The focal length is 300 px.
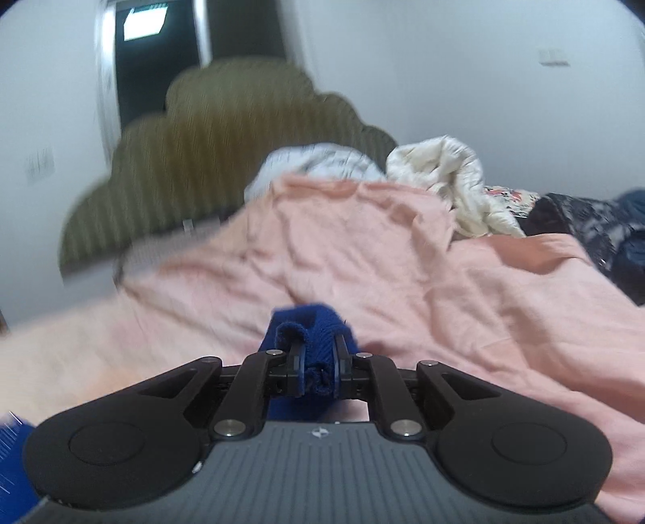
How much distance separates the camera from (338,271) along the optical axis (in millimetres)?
374

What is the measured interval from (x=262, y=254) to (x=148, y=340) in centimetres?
22.5

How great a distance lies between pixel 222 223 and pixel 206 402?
3.977ft

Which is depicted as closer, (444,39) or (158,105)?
(158,105)

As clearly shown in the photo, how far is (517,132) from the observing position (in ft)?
4.01

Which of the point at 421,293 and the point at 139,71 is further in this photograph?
the point at 139,71

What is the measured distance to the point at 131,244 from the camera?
3.758ft

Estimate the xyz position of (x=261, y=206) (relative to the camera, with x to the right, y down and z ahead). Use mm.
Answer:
(-112, -123, 573)

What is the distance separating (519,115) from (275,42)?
1.36 metres

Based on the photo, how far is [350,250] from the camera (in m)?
0.41

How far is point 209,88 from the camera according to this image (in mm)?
1142

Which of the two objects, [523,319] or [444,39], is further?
[444,39]

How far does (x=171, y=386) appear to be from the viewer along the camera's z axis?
0.07 m

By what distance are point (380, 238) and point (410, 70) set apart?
1.74 metres

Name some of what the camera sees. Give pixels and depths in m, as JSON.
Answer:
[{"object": "bunched cream quilt", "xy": [448, 181], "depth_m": 0.489}]

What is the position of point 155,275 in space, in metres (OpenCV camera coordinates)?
(-0.307, 0.010, 0.510)

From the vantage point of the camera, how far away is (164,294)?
41.4cm

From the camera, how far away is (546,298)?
203 millimetres
